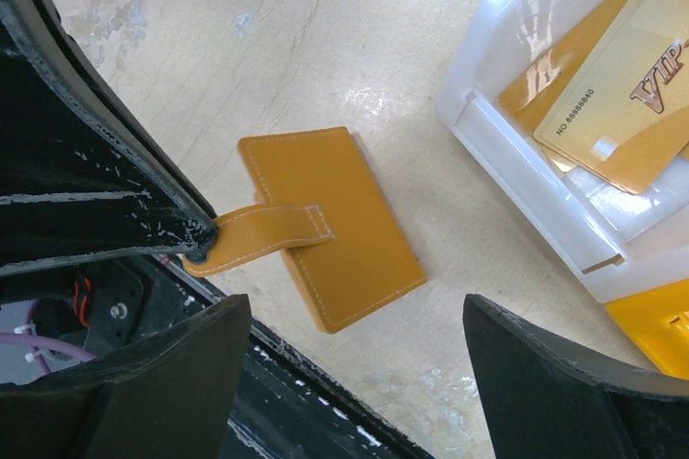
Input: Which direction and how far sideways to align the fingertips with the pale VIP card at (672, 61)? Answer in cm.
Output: 14.3 centimetres to the right.
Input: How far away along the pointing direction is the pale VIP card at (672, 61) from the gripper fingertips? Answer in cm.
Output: 10.0 centimetres.
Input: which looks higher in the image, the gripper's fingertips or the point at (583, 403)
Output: The gripper's fingertips.
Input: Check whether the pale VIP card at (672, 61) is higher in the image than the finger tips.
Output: Yes.
